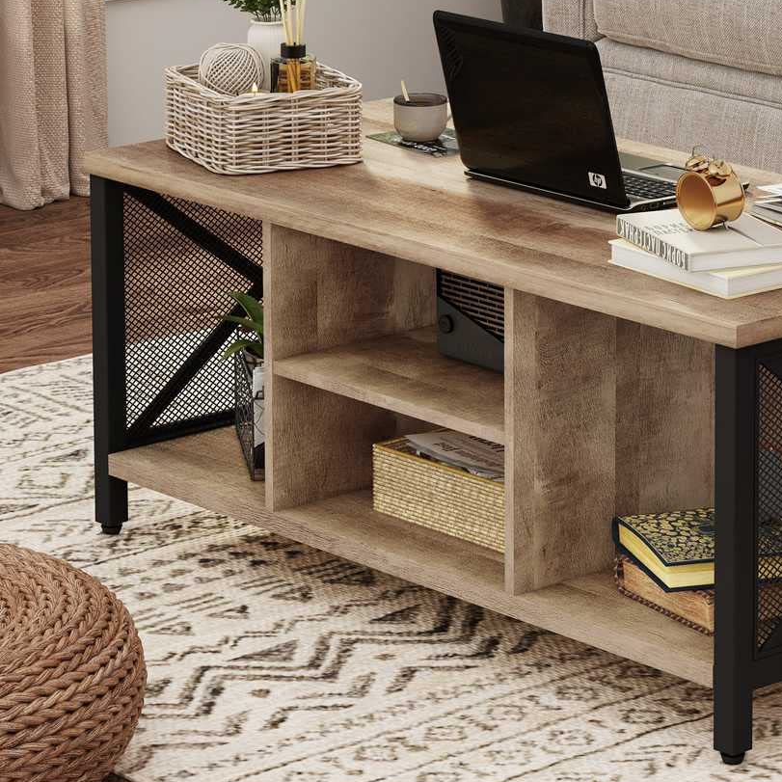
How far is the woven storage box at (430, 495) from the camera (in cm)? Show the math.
Edge pixels: (372, 468), (505, 513)
True size ≈ 15.5 cm
Apparent size = √((505 - 372)² + (513 - 468)²) = 140 px
Focal length ≈ 3730 px
Distance from the camera = focal length × true size / apparent size = 3730 × 15.5 / 140 = 413.0 cm
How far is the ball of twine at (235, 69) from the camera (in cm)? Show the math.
Edge pixels: (197, 71), (265, 71)
True size ≈ 8.0 cm
Apparent size = 265 - 197 = 68 px
Distance from the camera = focal length × true size / apparent size = 3730 × 8.0 / 68 = 438.8 cm
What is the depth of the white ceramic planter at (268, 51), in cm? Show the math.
Edge pixels: (268, 21), (268, 88)
True size ≈ 8.0 cm
Apparent size = 88 - 21 = 67 px
Distance from the camera = focal length × true size / apparent size = 3730 × 8.0 / 67 = 445.4 cm
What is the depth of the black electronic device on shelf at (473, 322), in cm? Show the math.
Edge pixels: (436, 272), (502, 372)
True size ≈ 13.4 cm
Apparent size = √((502 - 436)² + (372 - 272)²) = 120 px
Distance from the camera = focal length × true size / apparent size = 3730 × 13.4 / 120 = 416.5 cm
